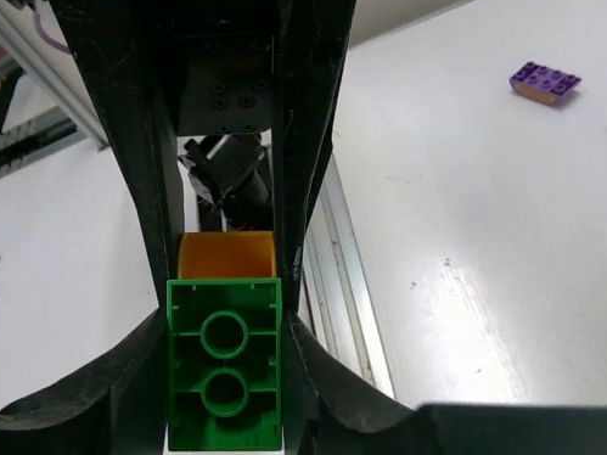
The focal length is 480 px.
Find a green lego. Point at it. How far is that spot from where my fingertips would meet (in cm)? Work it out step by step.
Where the fingertips would meet: at (226, 319), depth: about 14.9 cm
Green lego: at (225, 321), depth: about 13.3 cm
Forward = object depth - fingertip depth = 13.3 - 14.9 = -1.6 cm
Right of the fingertips: about 0.0 cm
Down from the fingertips: about -0.1 cm
Distance = sqrt(forward^2 + right^2 + down^2) = sqrt((-1.6)^2 + 0.0^2 + (-0.1)^2) = 1.6 cm
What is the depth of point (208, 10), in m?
0.144
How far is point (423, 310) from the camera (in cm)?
47.0
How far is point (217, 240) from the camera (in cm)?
16.2
